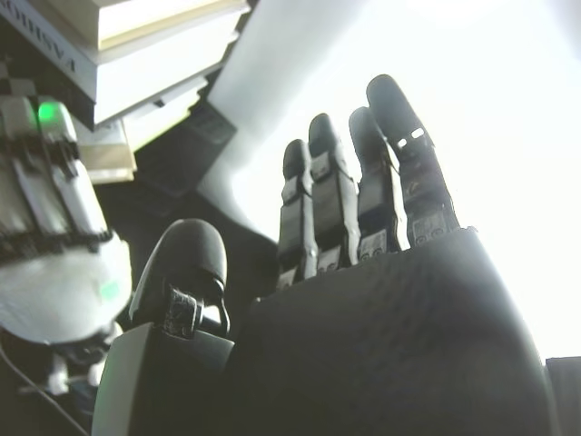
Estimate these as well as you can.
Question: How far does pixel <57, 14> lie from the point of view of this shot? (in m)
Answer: The camera is 0.188 m from pixel <57, 14>.

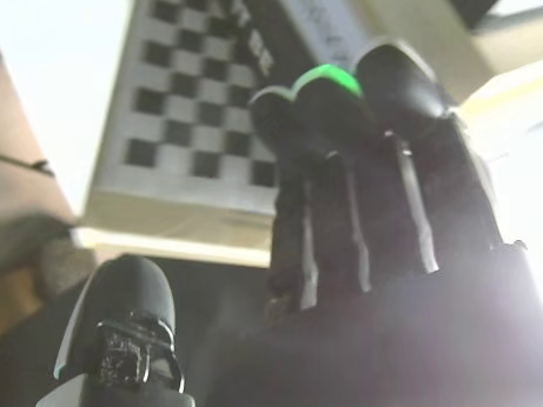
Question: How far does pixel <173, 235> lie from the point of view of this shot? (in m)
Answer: The camera is 0.196 m from pixel <173, 235>.

